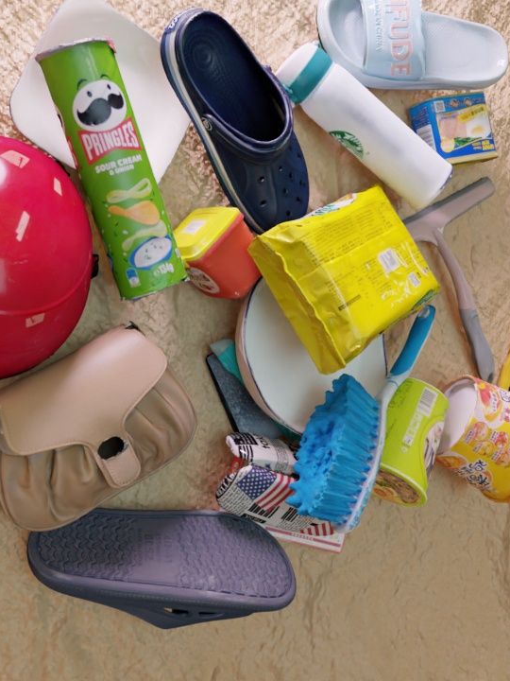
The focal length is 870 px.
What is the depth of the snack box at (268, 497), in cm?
96.9
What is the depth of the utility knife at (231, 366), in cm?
94.4
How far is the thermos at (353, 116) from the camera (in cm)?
98.1
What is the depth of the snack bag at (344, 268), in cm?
92.4
